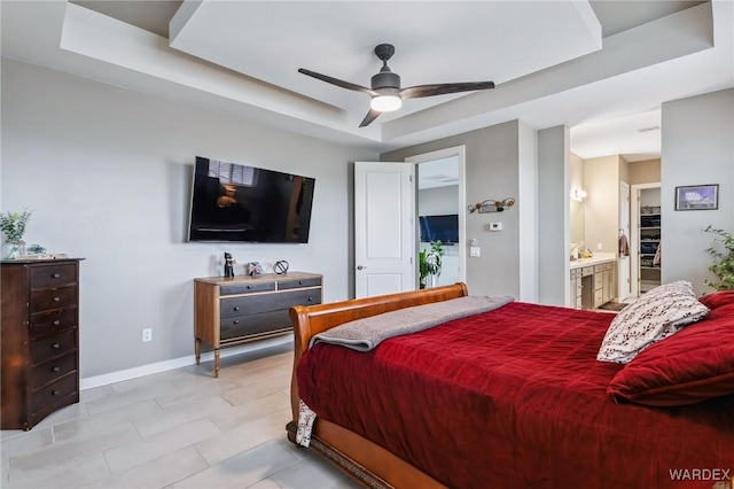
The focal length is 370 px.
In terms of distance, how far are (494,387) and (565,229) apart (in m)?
3.53

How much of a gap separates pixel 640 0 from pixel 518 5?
3.40 ft

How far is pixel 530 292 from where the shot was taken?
166 inches

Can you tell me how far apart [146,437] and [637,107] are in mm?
4904

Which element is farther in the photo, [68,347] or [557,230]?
[557,230]

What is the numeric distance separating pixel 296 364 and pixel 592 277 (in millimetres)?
5268

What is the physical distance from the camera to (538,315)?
7.89ft

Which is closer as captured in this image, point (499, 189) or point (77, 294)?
point (77, 294)

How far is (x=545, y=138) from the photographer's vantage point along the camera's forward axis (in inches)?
172

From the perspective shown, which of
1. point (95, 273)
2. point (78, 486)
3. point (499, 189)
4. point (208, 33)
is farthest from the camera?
point (499, 189)

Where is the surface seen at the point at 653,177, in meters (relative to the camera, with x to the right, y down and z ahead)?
(5.45, -1.28, 7.03)

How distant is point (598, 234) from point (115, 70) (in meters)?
7.46

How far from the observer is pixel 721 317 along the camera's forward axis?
1.36 meters

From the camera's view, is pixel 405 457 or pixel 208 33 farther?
pixel 208 33

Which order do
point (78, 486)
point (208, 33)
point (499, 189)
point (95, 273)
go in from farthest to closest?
point (499, 189)
point (95, 273)
point (208, 33)
point (78, 486)

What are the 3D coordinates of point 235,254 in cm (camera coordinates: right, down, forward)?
(-141, 10, 396)

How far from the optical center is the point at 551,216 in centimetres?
430

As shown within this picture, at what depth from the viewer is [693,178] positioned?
11.0ft

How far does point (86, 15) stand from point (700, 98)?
5.07m

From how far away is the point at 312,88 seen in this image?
3.44m

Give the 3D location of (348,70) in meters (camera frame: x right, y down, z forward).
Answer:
(-0.16, -1.47, 3.12)

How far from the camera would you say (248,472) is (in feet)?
6.34

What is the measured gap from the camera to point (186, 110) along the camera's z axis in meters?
3.62
